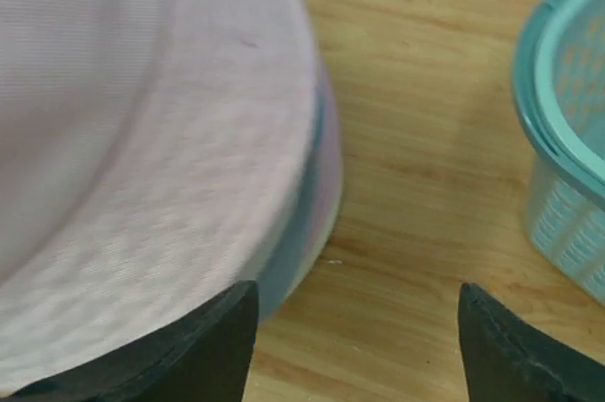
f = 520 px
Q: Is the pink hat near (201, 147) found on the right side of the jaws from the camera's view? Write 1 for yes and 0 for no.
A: 0
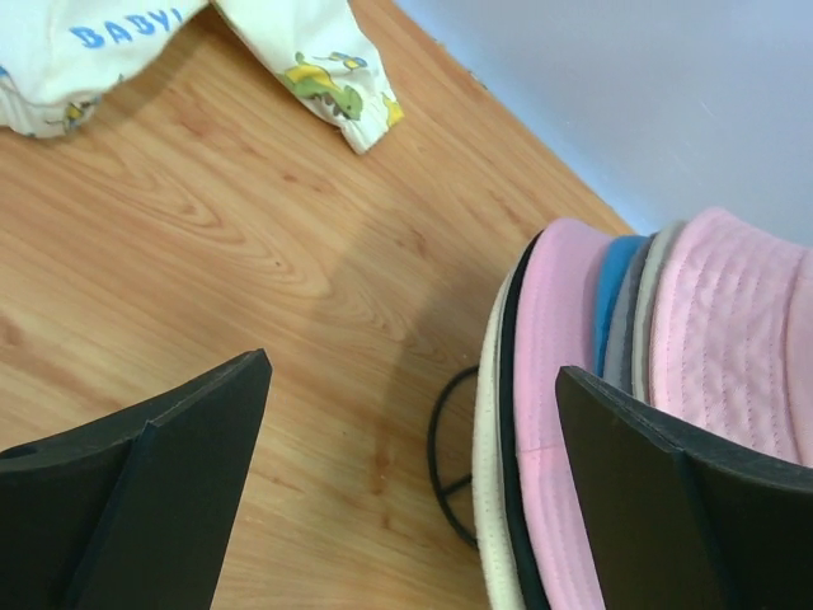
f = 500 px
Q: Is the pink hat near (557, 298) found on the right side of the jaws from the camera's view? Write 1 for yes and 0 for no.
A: 1
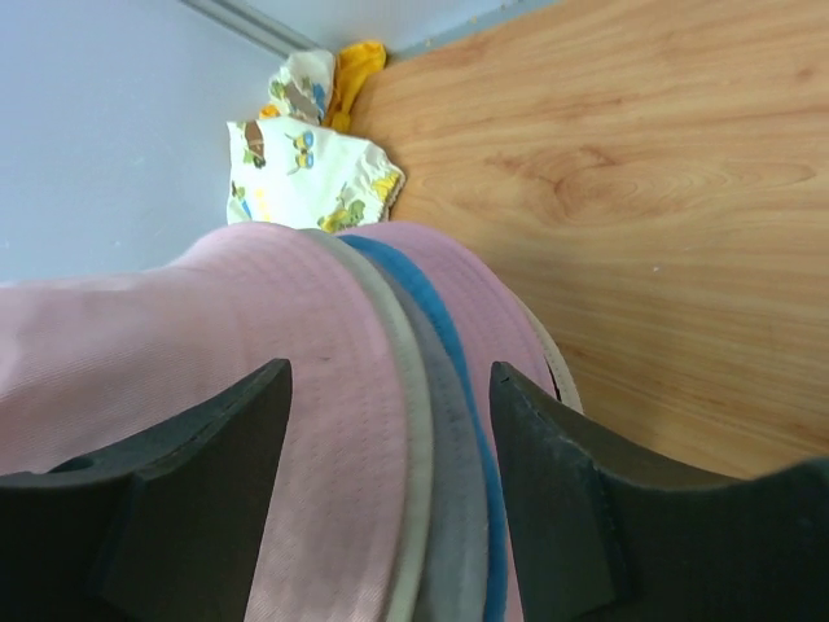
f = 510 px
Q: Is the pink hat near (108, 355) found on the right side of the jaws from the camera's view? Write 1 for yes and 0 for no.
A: 0
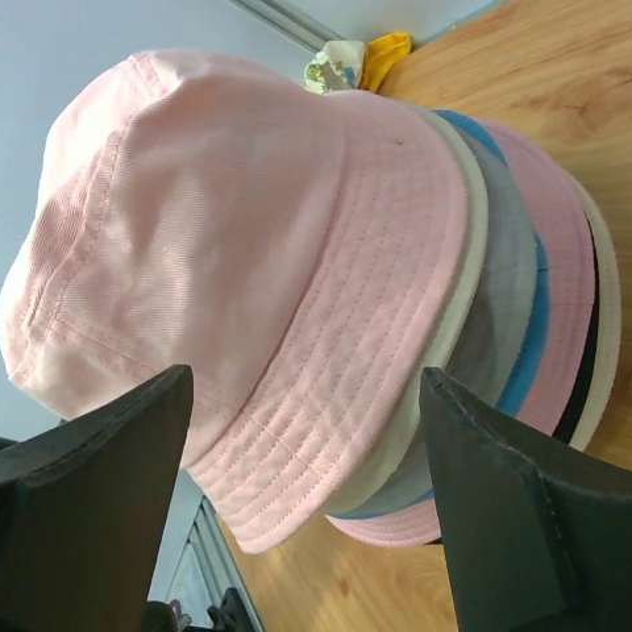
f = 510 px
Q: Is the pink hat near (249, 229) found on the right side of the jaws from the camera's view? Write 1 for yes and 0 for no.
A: 0
